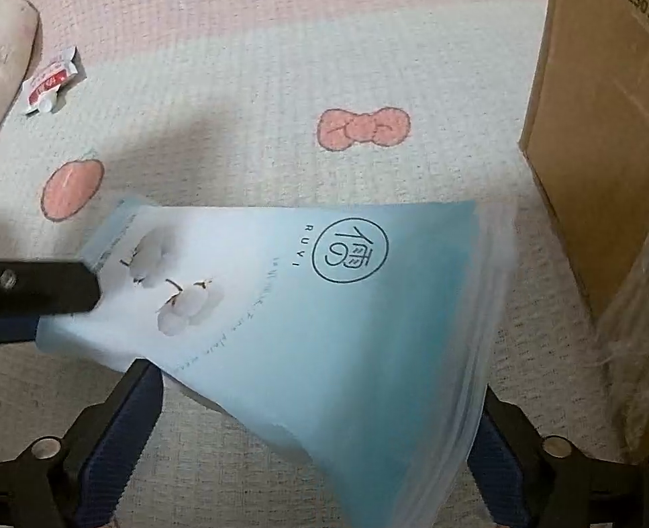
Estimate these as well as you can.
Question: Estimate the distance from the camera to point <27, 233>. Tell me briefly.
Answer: Maybe 204 mm.

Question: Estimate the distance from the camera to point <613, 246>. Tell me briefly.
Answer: Maybe 121 mm.

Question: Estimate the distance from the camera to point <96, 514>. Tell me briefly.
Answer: Maybe 61 mm.

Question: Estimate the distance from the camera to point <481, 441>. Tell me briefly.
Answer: Maybe 85 mm.

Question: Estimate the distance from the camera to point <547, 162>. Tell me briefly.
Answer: Maybe 162 mm.

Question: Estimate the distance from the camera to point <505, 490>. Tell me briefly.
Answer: Maybe 70 mm.

